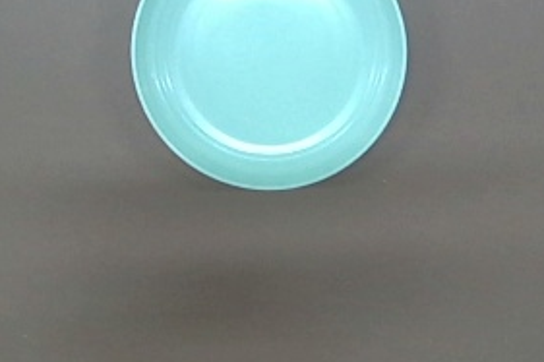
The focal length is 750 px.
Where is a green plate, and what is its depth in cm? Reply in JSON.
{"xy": [268, 28], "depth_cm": 55.5}
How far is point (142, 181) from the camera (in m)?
0.577
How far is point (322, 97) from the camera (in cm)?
56.2
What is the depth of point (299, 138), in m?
0.566
